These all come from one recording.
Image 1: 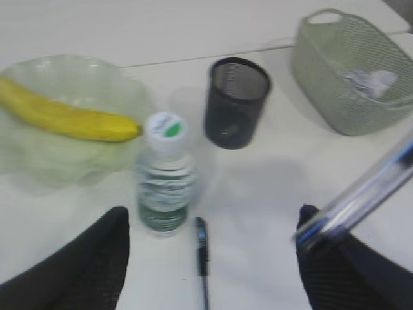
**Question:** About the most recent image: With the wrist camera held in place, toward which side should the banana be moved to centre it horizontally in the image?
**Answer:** Right

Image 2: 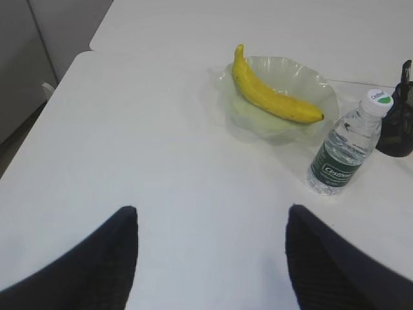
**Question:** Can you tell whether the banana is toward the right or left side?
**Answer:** Right

